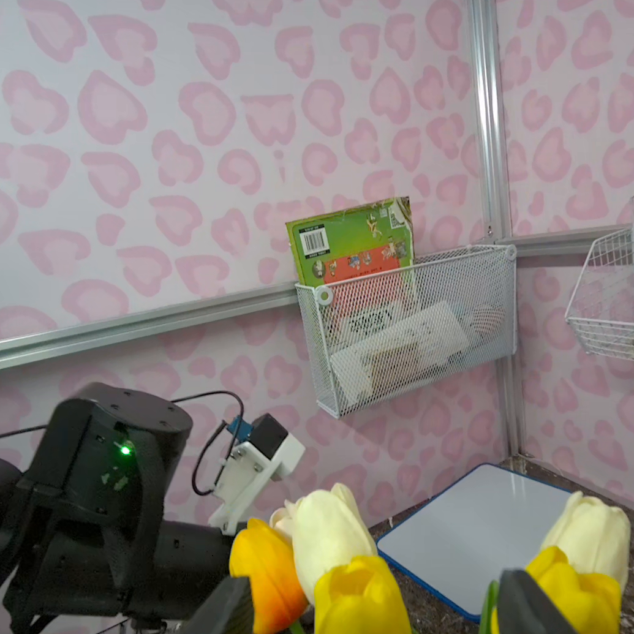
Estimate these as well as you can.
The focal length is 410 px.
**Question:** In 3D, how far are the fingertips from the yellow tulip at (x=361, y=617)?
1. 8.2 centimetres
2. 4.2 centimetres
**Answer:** 2.

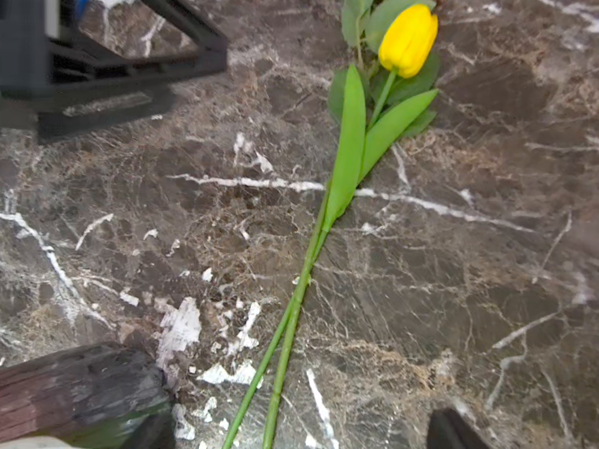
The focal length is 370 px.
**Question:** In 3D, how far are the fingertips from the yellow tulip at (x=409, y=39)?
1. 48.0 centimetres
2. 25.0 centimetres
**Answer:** 2.

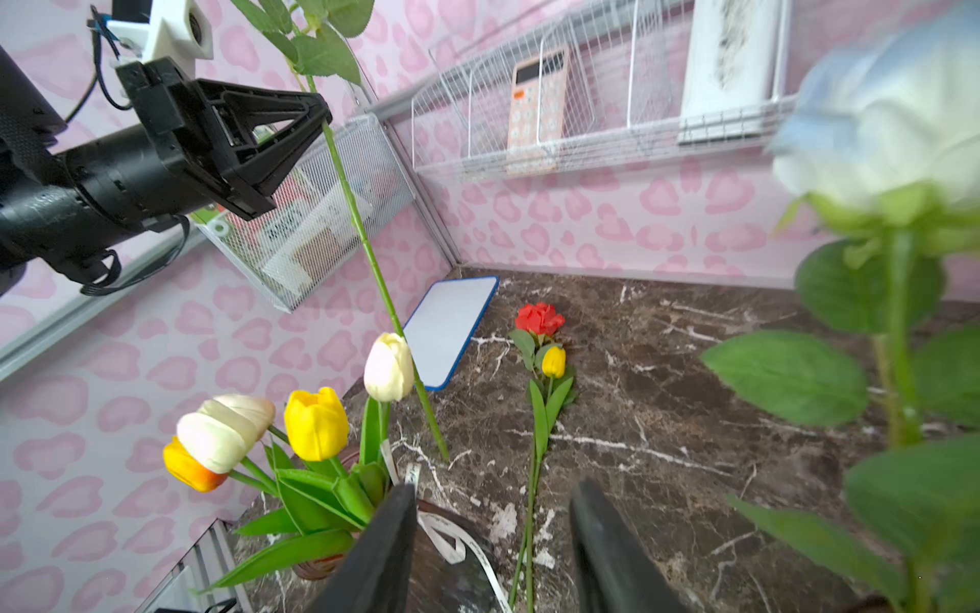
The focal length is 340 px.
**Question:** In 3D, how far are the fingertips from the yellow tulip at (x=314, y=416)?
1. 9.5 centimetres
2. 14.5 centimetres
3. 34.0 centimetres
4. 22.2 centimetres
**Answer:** 2.

